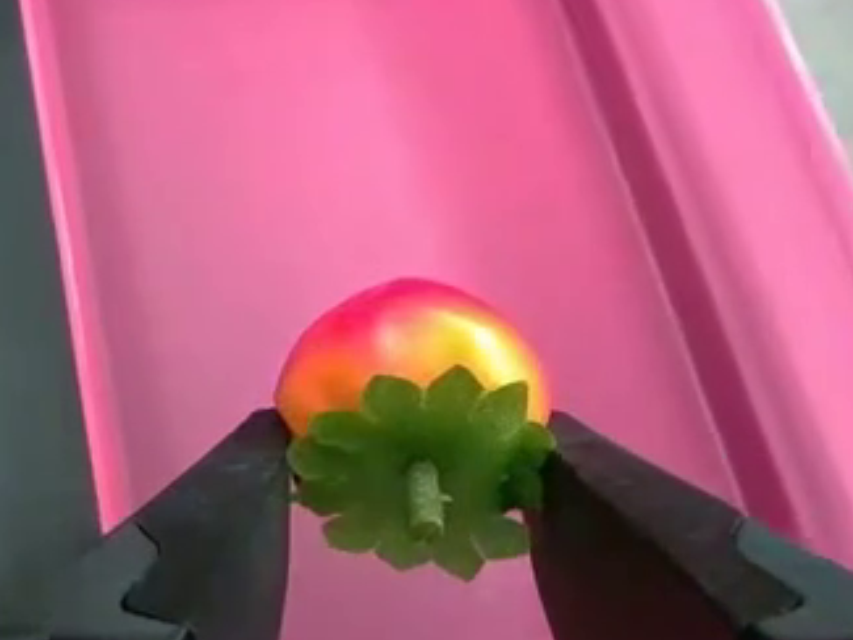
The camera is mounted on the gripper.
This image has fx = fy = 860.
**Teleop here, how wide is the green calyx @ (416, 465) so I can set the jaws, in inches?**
Roughly 1.1 inches

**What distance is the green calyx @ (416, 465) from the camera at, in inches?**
Roughly 3.7 inches

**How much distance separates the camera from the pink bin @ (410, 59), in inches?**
Roughly 10.4 inches

